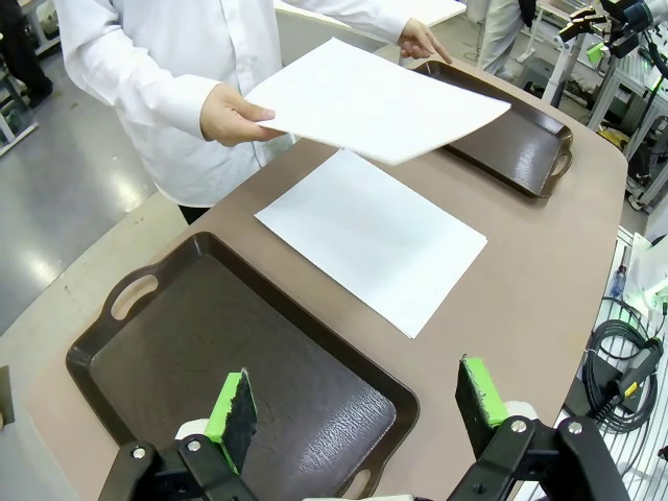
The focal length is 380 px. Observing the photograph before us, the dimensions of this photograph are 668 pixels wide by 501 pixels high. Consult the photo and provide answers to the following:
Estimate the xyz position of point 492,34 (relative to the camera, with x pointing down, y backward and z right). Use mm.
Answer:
(-1501, -2102, 1075)

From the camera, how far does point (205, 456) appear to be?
85 millimetres

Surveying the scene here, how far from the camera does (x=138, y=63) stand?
1.368ft

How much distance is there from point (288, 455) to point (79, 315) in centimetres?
136.3

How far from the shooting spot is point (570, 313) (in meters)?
0.50

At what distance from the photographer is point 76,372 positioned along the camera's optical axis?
40.3 centimetres

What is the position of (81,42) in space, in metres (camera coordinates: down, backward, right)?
(-0.296, -0.378, -0.349)

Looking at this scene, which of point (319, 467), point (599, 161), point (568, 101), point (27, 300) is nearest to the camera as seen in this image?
point (319, 467)

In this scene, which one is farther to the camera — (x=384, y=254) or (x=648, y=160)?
(x=648, y=160)

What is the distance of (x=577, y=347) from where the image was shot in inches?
18.55

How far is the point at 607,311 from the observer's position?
65.4 cm

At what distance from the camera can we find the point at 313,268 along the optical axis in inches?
20.70

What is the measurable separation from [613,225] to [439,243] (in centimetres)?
40.0

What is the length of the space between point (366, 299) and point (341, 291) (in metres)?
0.04

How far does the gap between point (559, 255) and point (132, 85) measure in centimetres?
70.2

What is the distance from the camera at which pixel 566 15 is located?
4.552ft

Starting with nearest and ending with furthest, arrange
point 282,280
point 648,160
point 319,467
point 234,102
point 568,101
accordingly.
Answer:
point 319,467 < point 234,102 < point 282,280 < point 648,160 < point 568,101

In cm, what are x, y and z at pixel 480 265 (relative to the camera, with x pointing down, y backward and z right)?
(1.5, -54.1, 22.1)

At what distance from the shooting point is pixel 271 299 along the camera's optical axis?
0.49 m

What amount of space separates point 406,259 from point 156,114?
40.1 cm

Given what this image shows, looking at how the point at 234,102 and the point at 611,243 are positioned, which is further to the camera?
the point at 611,243

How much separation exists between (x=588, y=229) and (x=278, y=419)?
621 mm

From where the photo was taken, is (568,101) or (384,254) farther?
(568,101)
